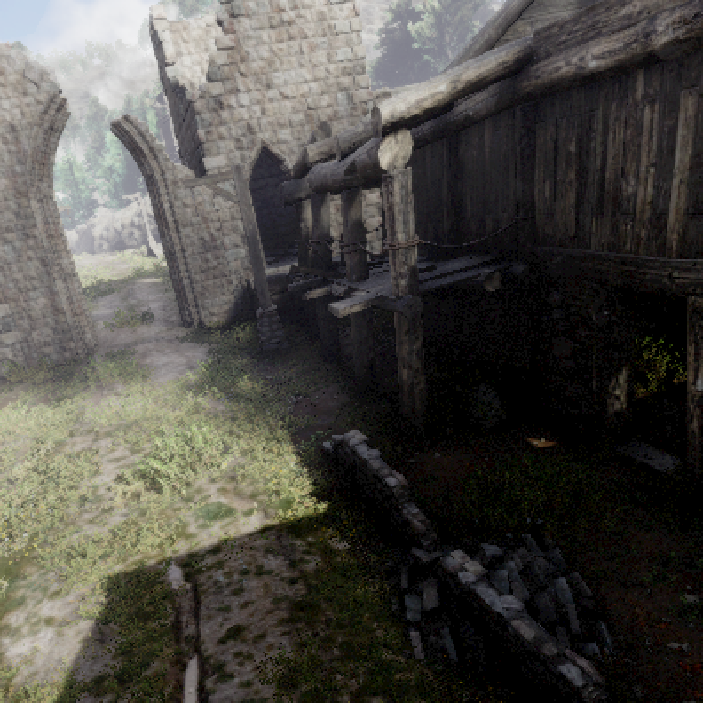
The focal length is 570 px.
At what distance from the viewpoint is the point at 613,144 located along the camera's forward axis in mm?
7668

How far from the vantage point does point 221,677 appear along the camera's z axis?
5073mm

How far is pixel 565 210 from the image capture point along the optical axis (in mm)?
8599

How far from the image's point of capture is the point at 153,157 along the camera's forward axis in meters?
17.8

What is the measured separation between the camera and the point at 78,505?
8.61 meters

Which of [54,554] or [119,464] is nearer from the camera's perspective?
[54,554]

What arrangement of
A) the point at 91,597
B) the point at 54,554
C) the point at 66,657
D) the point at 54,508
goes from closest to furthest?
1. the point at 66,657
2. the point at 91,597
3. the point at 54,554
4. the point at 54,508

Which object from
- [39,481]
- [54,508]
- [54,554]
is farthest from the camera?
[39,481]

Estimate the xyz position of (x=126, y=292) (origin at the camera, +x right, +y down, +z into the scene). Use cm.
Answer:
(-1157, -298, 2823)

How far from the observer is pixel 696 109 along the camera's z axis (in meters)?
6.61

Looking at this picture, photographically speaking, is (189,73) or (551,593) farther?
(189,73)

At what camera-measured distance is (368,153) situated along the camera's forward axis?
8974 millimetres

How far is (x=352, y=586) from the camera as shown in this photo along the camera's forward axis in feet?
20.3

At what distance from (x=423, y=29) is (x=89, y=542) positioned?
177 ft

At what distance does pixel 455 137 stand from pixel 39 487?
9.81 m

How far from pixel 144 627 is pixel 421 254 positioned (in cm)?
986

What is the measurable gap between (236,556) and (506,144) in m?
7.47

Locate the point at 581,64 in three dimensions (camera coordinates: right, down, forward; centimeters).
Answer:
(276, -349, 783)

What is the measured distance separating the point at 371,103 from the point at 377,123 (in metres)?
12.9

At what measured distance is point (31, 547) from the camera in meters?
7.62

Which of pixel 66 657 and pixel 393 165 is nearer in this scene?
pixel 66 657

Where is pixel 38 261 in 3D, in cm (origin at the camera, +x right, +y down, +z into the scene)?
(-985, -278, 1705)

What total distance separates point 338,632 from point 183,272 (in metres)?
15.2
